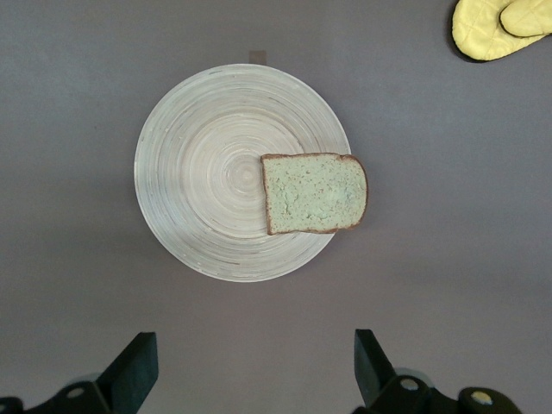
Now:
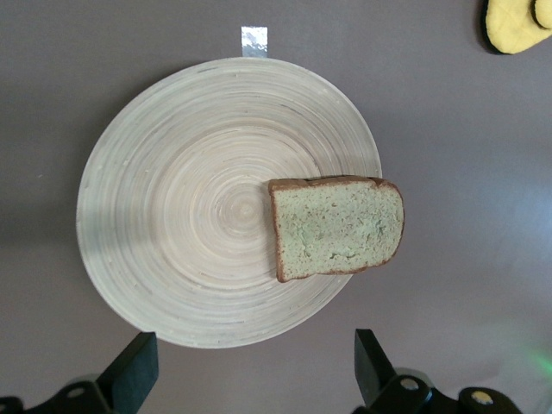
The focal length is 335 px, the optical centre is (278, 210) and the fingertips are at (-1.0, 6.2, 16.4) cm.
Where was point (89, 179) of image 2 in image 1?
[144, 136]
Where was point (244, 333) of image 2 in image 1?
[238, 272]
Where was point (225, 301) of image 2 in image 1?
[227, 245]
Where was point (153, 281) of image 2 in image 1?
[178, 217]
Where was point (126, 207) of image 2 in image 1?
[165, 160]
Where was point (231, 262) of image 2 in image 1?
[235, 215]
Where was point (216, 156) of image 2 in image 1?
[226, 133]
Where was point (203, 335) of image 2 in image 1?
[207, 265]
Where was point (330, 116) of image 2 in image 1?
[305, 106]
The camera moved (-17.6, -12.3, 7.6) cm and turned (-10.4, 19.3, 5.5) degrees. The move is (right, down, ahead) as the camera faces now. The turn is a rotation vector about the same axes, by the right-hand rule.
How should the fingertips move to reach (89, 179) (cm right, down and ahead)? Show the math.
Match in image 1: (144, 136)
Lens distortion: small
Corrected for the turn = (144, 136) rotated by (10.4, -19.3, -5.5) degrees = (-43, 65)
Shift in x = -43 - 89 = -132 px
Pixels from centre = -43 - 278 = -321 px
Depth = (focal length * move right - pixels from centre * move ahead) / shift = (335 * (-17.6) - (-321) * 7.6) / (-132) = (-5896 - (-2439.6)) / (-132) = -3456.4 / (-132) = 26.2 cm
Right of the camera ~ -15.0 cm
Down from the camera ~ -2.5 cm
Offset = (right, down, depth) - fingertips = (-15.0, -2.5, 26.2) - (-1.0, 6.2, 16.4) = (-14.0, -8.7, 9.8) cm
Is that point where the fingertips would close? no
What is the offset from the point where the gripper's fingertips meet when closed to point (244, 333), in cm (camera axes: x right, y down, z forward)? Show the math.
Match in image 1: (238, 272)
Lens distortion: small
Corrected for the turn = (238, 272) rotated by (10.4, -19.3, -5.5) degrees = (120, 223)
Shift in x = 120 - 244 = -124 px
Pixels from centre = 120 - 278 = -158 px
Depth = (focal length * move right - pixels from centre * move ahead) / shift = (335 * (-17.6) - (-158) * 7.6) / (-124) = (-5896 - (-1200.8)) / (-124) = -4695.2 / (-124) = 37.9 cm
Right of the camera = (x - centre x) * depth / focal length = (244 - 278) * 37.9 / 335 = -3.8 cm
Down from the camera = (y - centre y) * depth / focal length = (333 - 210) * 37.9 / 335 = 13.9 cm
Offset = (right, down, depth) - fingertips = (-3.8, 13.9, 37.9) - (-1.0, 6.2, 16.4) = (-2.8, 7.7, 21.5) cm
Is that point where the fingertips would close? no
